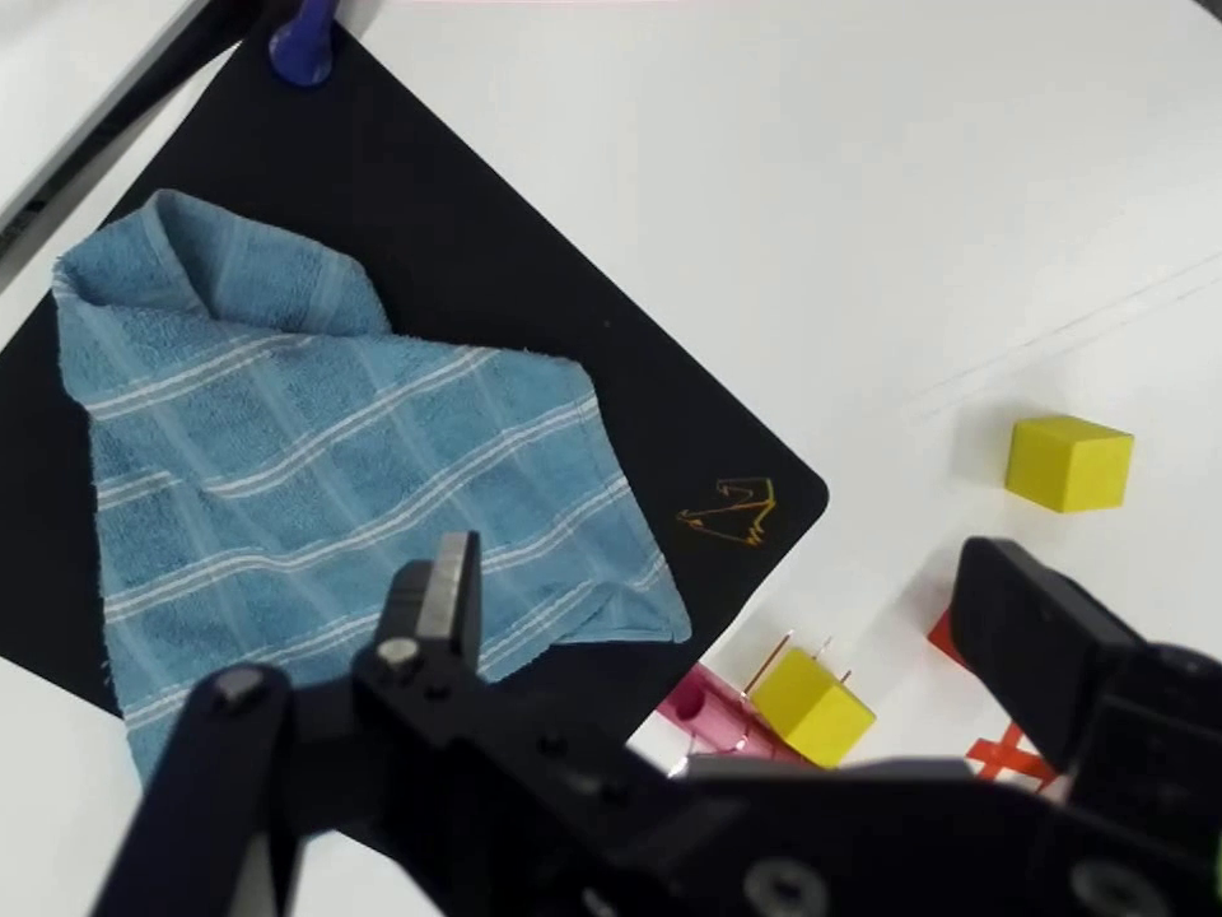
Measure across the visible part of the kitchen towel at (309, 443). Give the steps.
Physical size ≈ 27.0 cm
Opposite edges: (97, 498), (585, 374)
Size in pixels = sqrt((585 - 97)^2 + (498 - 374)^2) = 504 px
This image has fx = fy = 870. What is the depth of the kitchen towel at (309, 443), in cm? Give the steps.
Distance = focal length * physical size / size in pixels = 870 * 27.0 / 504 = 46.6 cm
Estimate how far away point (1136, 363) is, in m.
0.598
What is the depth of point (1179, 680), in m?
0.110
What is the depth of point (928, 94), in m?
0.506
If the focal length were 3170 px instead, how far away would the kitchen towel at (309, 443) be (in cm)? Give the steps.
Distance = focal length * physical size / size in pixels = 3170 * 27.0 / 504 = 169.8 cm
